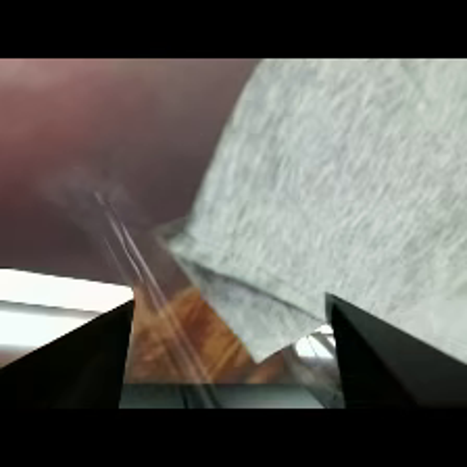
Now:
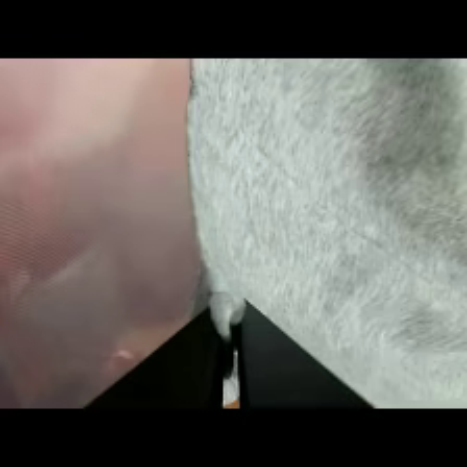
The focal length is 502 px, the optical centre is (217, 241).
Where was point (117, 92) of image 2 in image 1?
out of view
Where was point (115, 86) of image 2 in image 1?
out of view
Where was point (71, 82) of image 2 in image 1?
out of view
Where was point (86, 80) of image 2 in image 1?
out of view
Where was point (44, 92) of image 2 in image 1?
out of view
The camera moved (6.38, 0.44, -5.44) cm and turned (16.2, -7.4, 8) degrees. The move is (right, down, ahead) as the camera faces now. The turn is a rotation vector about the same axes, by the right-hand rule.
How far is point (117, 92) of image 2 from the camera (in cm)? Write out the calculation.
In image 1: out of view, so can't triangulate
Estimated depth: about 19.3 cm
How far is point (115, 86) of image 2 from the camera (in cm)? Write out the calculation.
In image 1: out of view, so can't triangulate
Estimated depth: about 19.2 cm
